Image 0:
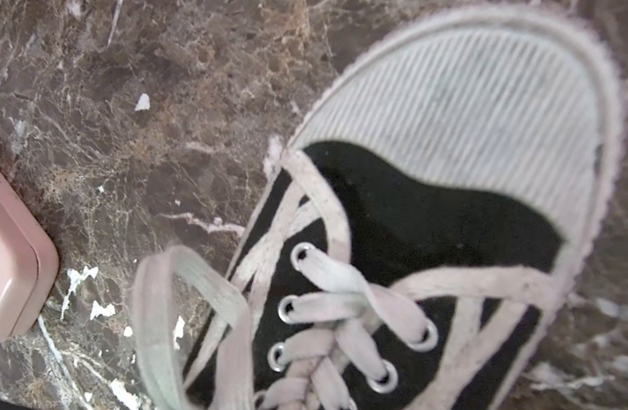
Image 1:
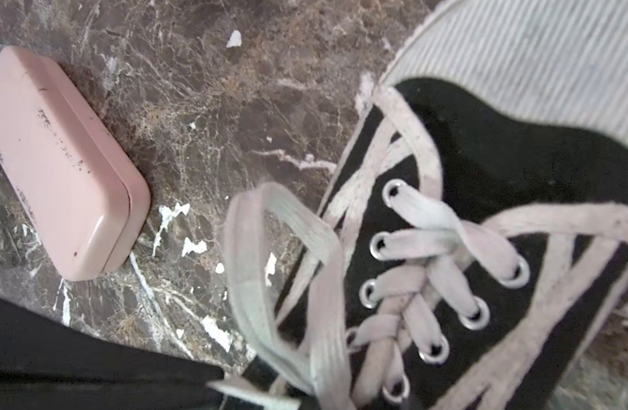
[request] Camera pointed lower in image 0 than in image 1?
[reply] no
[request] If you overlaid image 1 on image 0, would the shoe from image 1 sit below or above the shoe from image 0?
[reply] above
